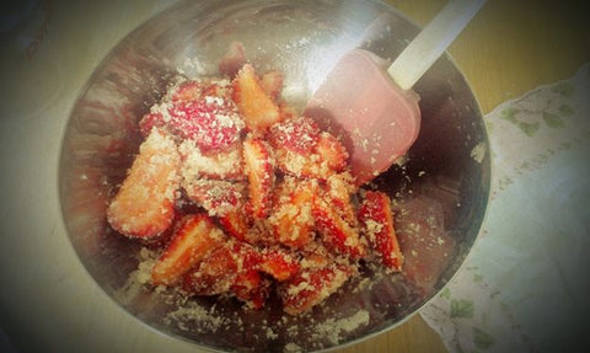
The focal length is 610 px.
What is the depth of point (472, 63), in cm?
33.8
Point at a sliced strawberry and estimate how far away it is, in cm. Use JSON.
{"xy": [148, 190], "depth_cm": 26.3}
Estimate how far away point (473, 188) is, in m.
0.261
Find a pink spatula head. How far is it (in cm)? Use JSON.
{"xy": [366, 113], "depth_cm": 27.7}
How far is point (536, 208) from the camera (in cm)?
32.6
